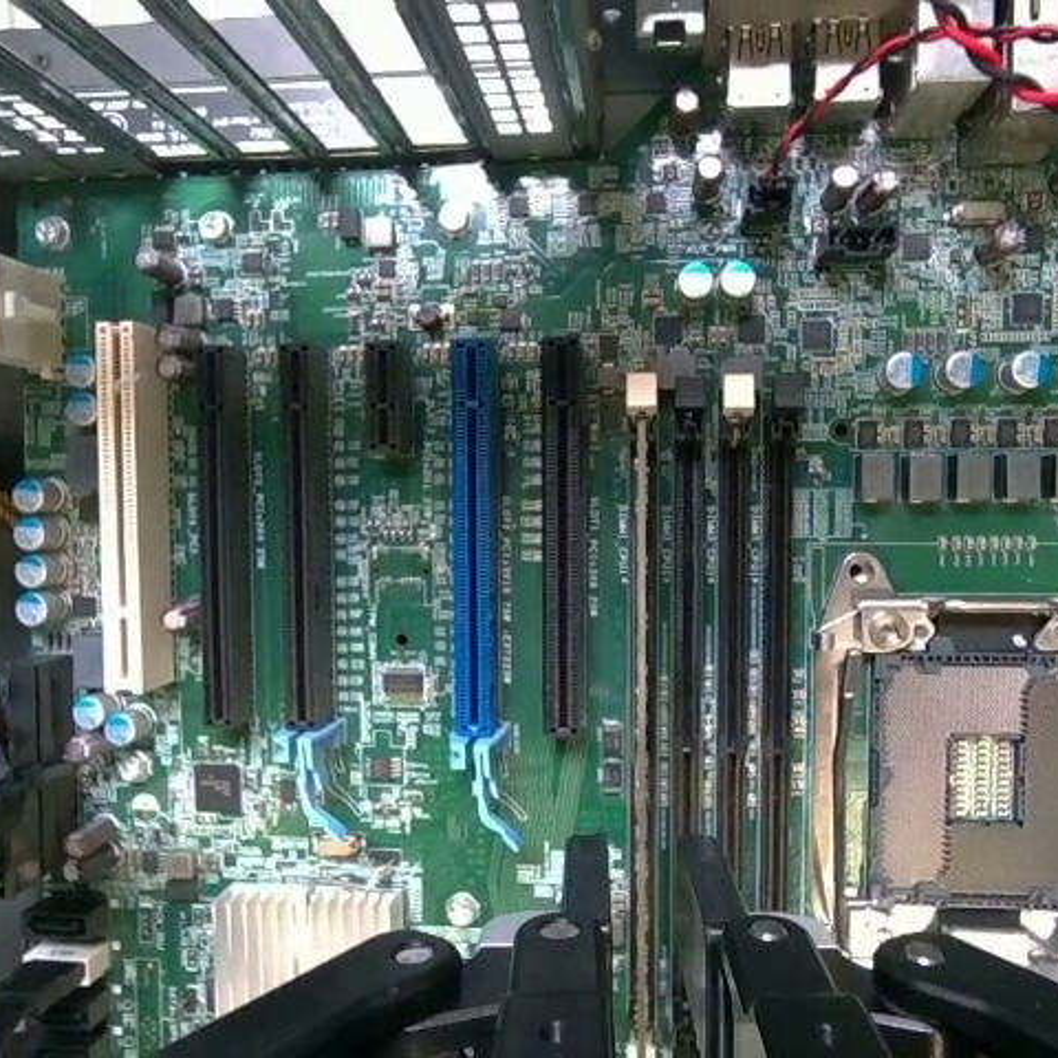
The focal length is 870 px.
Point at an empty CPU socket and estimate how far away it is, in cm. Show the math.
Position in the image: (975, 774)
Endpoints: (984, 904), (991, 653)
Size in the image = √((991 - 984)² + (904 - 653)²) = 251 px
Physical size ≈ 5.8 cm
Depth = focal length × physical size / size in the image = 870 × 5.8 / 251 = 20.1 cm
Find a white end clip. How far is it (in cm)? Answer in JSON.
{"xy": [642, 391], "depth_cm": 18.2}
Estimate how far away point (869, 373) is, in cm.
19.7
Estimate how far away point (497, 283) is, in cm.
20.4
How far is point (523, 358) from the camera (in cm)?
20.3
